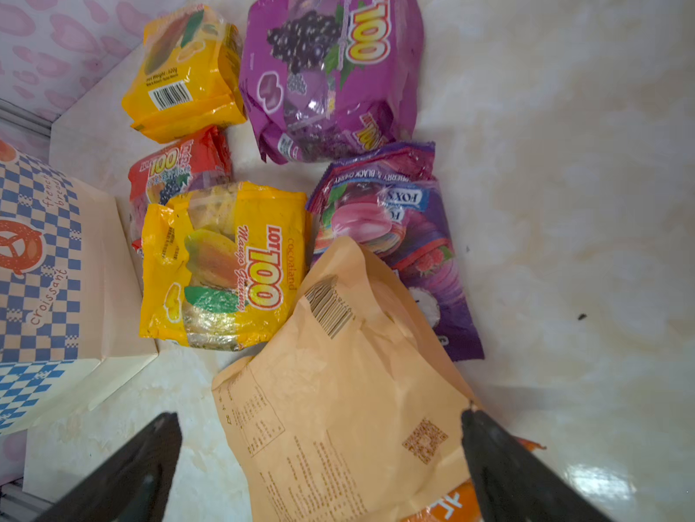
viewer distance to the surface at column 113, row 45: 50.9 cm
line length the surface at column 206, row 170 to the surface at column 297, row 348: 21.8 cm
dist the surface at column 25, row 315 to the surface at column 113, row 45: 53.3 cm
the surface at column 505, row 360 z-depth: 21.9 cm
